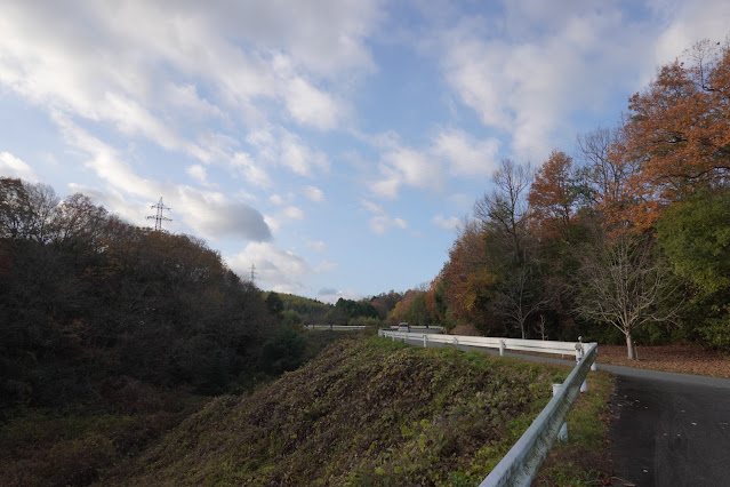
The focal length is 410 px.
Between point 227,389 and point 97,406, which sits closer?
point 97,406

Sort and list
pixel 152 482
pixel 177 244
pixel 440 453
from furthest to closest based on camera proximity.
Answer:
pixel 177 244 > pixel 152 482 > pixel 440 453

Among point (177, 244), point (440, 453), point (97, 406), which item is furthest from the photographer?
point (177, 244)

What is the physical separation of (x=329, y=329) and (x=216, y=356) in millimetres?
18307

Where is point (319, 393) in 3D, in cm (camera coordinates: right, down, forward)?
(-165, 544, 1493)

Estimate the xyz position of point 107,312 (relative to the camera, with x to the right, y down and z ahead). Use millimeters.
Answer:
(-20149, 5418, 32344)

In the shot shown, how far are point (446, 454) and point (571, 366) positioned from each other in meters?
5.93

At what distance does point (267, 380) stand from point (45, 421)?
17.0m

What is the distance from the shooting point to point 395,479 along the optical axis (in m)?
5.94

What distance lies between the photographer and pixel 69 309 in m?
29.2

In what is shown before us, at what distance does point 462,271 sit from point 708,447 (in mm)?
29062

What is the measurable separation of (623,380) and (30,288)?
3218 centimetres

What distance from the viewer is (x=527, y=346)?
43.1 ft

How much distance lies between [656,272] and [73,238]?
134ft

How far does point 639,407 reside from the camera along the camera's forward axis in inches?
300

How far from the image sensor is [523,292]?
29.4 m

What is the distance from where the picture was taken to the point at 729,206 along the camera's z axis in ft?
57.8

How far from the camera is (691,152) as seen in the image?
61.4 ft

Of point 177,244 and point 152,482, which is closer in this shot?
point 152,482

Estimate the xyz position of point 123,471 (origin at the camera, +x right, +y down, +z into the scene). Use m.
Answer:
(-10.12, 9.57, 17.33)

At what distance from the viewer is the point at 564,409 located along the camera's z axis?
4.66m

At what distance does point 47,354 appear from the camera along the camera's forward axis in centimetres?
2767

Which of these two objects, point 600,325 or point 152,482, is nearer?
point 152,482
